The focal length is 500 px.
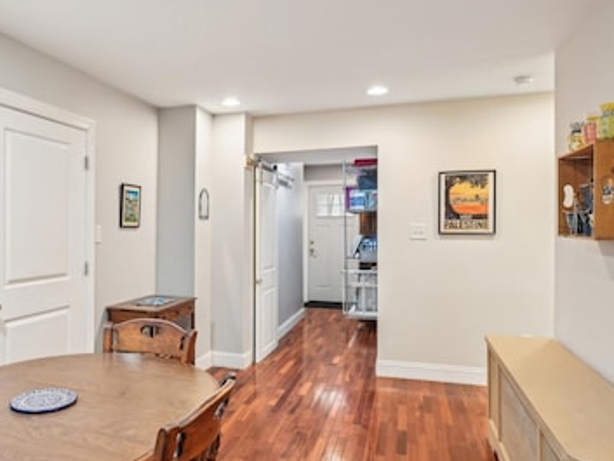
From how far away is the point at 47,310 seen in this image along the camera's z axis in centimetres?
289

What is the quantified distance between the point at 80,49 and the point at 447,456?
325 centimetres

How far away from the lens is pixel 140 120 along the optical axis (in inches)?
158

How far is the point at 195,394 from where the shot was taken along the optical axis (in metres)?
1.72

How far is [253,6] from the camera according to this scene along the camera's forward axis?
7.87 ft

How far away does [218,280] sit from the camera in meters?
4.63

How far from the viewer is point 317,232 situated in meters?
8.38

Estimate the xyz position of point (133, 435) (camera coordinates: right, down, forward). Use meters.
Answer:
(-0.49, 0.58, 1.34)

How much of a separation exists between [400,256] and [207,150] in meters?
1.99

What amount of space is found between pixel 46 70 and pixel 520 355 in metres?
3.18

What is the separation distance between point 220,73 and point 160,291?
199 cm

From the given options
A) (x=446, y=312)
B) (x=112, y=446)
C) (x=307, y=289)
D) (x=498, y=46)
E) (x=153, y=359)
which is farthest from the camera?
(x=307, y=289)

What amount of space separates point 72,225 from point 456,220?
3.14 m

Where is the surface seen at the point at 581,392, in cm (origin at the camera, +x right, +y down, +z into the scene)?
(109, 66, 229)

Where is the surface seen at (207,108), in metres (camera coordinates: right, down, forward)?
(-0.93, -1.12, 4.45)

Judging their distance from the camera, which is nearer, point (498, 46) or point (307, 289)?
point (498, 46)

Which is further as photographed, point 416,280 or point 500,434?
point 416,280

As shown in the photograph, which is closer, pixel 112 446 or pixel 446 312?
pixel 112 446

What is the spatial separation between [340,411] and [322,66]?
8.02 ft

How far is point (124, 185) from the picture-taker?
3750mm

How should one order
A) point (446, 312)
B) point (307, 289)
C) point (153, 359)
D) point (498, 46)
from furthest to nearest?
point (307, 289) → point (446, 312) → point (498, 46) → point (153, 359)

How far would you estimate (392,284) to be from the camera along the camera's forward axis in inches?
183

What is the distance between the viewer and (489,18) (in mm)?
2777
